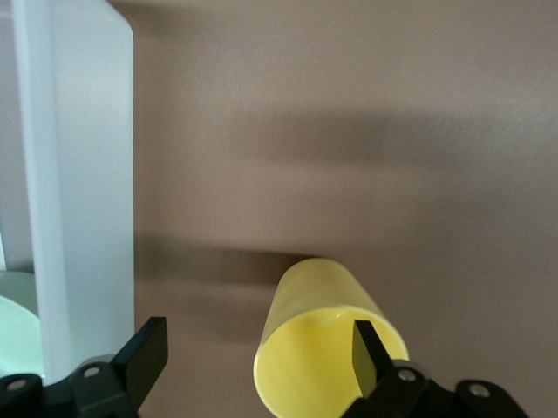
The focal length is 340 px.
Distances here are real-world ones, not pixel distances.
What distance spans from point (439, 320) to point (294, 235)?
0.419 ft

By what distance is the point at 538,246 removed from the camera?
0.768ft

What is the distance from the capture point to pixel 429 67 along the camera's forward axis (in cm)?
20.4

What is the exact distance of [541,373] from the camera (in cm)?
26.1

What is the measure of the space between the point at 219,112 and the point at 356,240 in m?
0.125

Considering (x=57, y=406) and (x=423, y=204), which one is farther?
(x=423, y=204)

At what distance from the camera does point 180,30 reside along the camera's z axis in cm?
20.0

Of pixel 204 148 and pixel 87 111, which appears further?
pixel 204 148

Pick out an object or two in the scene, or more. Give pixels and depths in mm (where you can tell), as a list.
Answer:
- cup (314,306): 160 mm
- mint-green bowl (12,327)
- clear bin (84,174)

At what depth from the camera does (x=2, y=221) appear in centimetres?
23.4

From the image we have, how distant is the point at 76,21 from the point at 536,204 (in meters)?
0.280

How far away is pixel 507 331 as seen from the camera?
25.2 centimetres

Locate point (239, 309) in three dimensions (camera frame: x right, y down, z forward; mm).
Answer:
(-31, 72, 249)

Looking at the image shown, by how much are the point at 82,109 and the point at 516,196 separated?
260 mm

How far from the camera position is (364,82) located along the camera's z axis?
207mm

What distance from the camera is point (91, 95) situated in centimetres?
15.5

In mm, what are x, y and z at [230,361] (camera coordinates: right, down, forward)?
(-40, 116, 262)

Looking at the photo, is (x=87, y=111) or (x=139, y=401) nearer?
(x=139, y=401)
